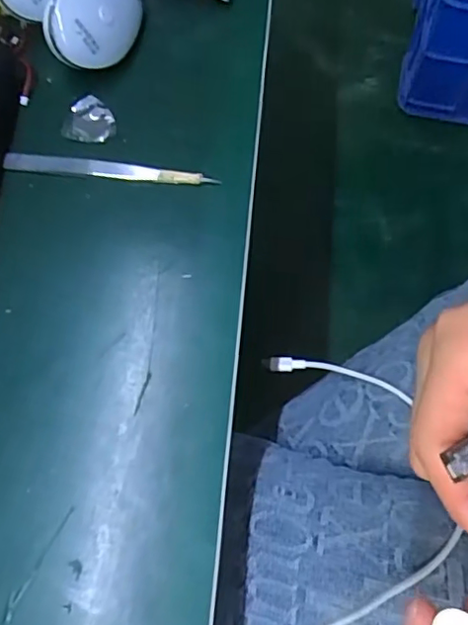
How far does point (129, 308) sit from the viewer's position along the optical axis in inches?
11.47

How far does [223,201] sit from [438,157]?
103.0cm

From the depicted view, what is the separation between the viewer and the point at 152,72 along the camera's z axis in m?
0.34

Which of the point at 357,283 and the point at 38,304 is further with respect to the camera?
the point at 357,283

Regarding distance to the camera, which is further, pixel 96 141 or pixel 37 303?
pixel 96 141

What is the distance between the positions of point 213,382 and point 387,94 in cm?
115.6

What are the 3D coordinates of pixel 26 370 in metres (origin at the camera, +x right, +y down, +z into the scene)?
(-0.103, 0.028, 0.276)

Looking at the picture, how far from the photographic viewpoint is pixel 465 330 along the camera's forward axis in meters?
0.21

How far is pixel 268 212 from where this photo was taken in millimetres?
1171

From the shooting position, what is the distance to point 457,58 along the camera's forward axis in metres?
1.04

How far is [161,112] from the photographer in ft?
1.09

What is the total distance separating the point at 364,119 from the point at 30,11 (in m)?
1.01

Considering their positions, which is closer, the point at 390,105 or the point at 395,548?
the point at 395,548

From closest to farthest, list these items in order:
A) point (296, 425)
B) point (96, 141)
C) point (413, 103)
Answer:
1. point (96, 141)
2. point (296, 425)
3. point (413, 103)

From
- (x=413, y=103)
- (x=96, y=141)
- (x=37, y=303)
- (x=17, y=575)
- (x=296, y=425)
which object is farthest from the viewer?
(x=413, y=103)

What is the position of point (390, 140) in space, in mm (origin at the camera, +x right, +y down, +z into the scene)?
(345, -379, 1193)

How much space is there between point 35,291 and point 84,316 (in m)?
0.03

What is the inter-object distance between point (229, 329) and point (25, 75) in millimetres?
203

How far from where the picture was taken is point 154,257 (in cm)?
30.0

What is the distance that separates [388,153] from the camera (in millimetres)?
1180

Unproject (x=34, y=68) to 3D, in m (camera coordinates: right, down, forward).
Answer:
(-0.125, -0.152, 0.334)

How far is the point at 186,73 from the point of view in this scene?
34.7 cm

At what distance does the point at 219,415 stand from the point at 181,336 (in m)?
0.04
